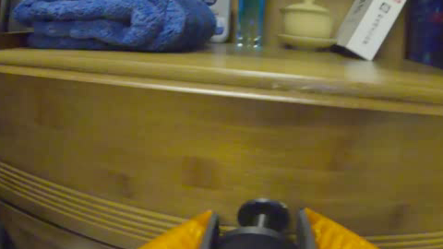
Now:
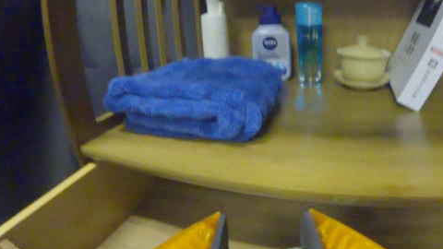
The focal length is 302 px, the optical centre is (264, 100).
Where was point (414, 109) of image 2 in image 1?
[366, 57]
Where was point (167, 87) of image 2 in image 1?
out of view
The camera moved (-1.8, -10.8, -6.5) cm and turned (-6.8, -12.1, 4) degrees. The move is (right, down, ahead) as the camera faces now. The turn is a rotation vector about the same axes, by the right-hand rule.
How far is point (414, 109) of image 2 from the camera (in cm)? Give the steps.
Match in image 1: (366, 57)
Lens distortion: too large to triangulate
Depth by eye ≈ 33.8 cm
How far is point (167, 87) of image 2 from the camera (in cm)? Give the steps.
Match in image 1: out of view, so can't triangulate
Depth by eye ≈ 28.7 cm
